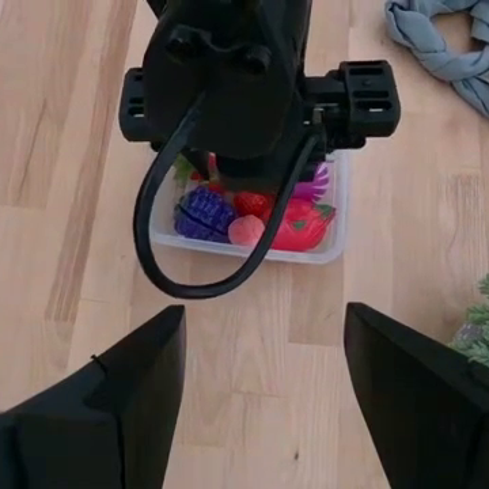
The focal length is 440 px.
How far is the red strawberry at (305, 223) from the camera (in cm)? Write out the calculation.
Real span ≈ 4.2 cm
Opposite edges: (295, 250), (313, 203)
Apparent span = √((313 - 295)² + (250 - 203)²) = 50 px
Depth = focal length × real span / apparent span = 440 × 4.2 / 50 = 37.0 cm
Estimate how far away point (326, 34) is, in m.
0.479
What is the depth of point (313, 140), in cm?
23.3
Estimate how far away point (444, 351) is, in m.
0.078
